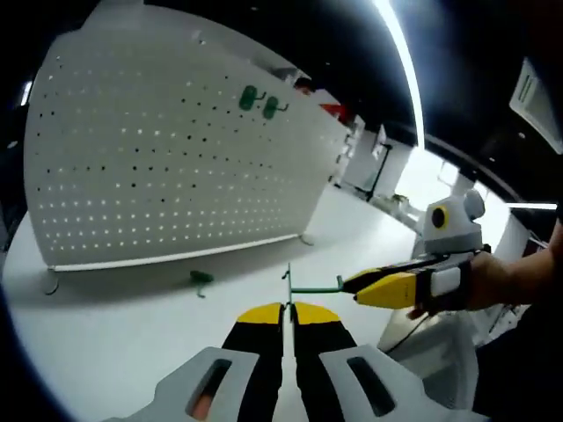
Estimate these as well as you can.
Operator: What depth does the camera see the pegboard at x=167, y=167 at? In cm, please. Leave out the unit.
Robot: 23.1
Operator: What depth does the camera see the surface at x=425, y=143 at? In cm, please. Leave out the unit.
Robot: 388.8
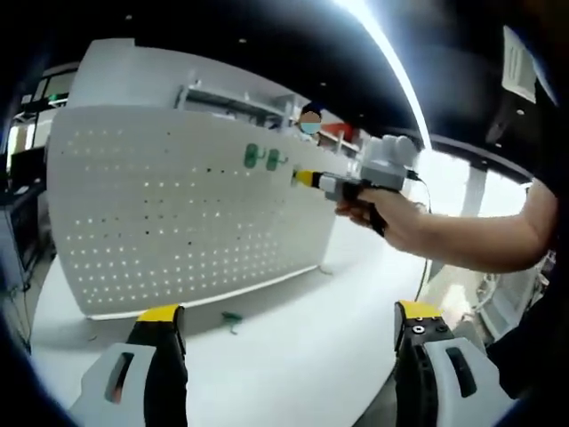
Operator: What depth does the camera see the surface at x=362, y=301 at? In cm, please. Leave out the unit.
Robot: 47.2
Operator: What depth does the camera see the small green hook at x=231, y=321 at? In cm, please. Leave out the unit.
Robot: 33.2
